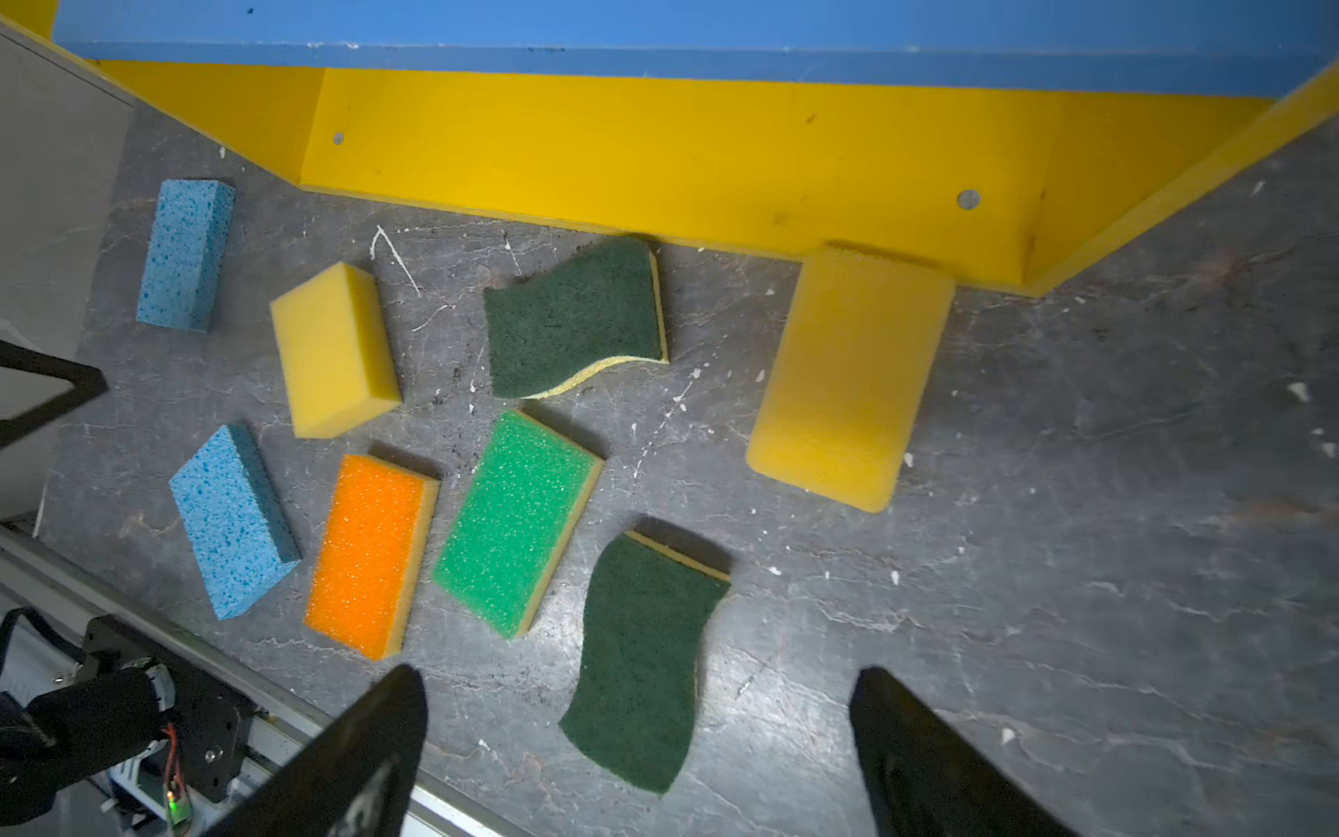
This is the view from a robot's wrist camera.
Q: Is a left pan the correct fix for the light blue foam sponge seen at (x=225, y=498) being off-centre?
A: yes
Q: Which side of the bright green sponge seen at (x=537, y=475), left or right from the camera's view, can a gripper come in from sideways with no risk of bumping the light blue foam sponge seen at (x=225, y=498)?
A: right
